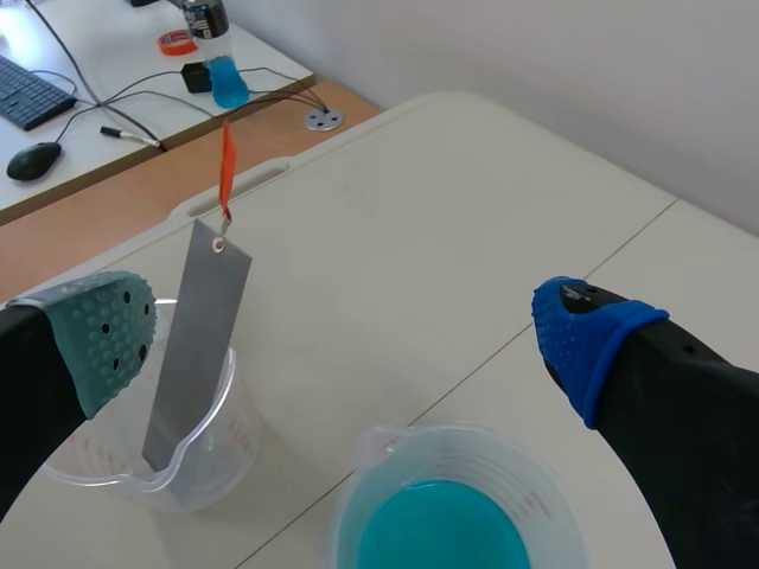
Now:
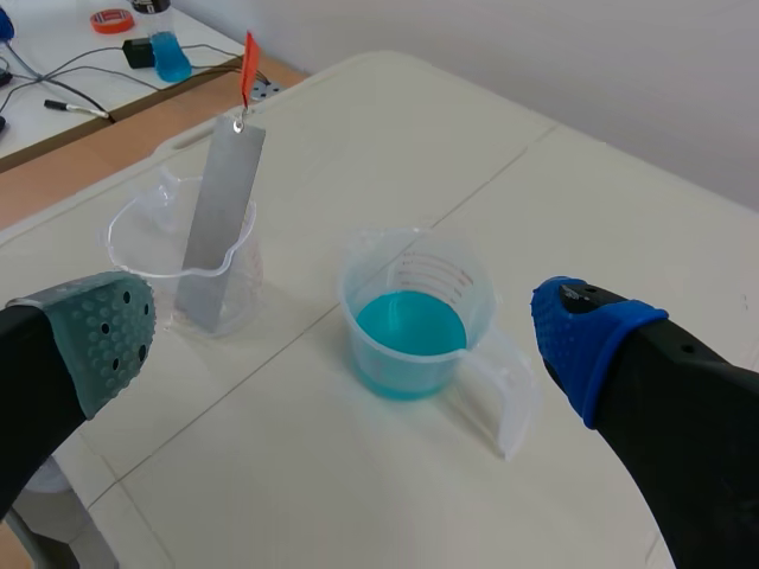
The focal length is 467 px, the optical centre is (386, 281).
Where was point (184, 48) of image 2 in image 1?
[243, 71]
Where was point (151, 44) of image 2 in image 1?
[208, 69]
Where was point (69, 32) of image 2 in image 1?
[137, 55]
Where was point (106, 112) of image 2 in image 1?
[158, 140]
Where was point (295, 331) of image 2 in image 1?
[294, 507]
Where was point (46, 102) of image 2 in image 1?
[103, 129]
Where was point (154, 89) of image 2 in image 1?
[209, 116]
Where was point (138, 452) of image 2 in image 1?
out of view
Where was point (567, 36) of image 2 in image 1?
[691, 75]
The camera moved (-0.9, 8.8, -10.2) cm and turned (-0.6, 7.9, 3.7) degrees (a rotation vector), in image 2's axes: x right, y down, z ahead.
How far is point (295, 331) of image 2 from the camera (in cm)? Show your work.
Match in image 1: (294, 507)
Lens distortion: small
With the camera's turn undone = (294, 507) rotated by (0.6, -7.9, -3.7) degrees = (241, 517)
Parallax in y = 517 - 331 = 186 px
Pixels from centre = 517 - 281 = 236 px
Depth = (focal length × move down - pixels from centre × move ahead) / parallax = (467 × 8.8 - 236 × (-10.2)) / 186 = (4109.6 - (-2407.2)) / 186 = 6516.8 / 186 = 35.0 cm
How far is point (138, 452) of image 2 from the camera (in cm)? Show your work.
Match in image 1: out of view, so can't triangulate
Estimated depth ≈ 29.0 cm
